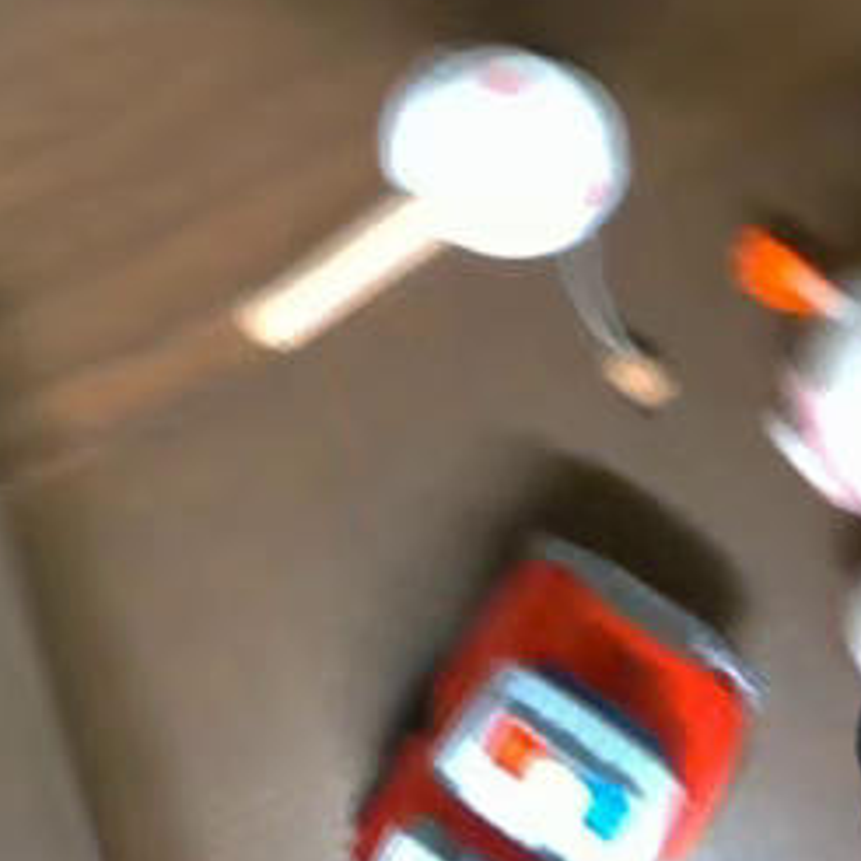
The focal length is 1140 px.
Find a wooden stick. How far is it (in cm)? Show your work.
Position in the image: (386, 239)
Edge pixels: (250, 337), (425, 216)
Span in the image = sqrt((425 - 250)^2 + (337 - 216)^2) = 213 px
Real span ≈ 5.6 cm
Depth = focal length * real span / span in the image = 1140 * 5.6 / 213 = 30.0 cm
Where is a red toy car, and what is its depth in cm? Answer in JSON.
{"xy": [551, 789], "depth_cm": 20.9}
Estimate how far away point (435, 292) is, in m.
0.297
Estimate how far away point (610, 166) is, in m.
0.287
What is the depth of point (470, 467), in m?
0.290
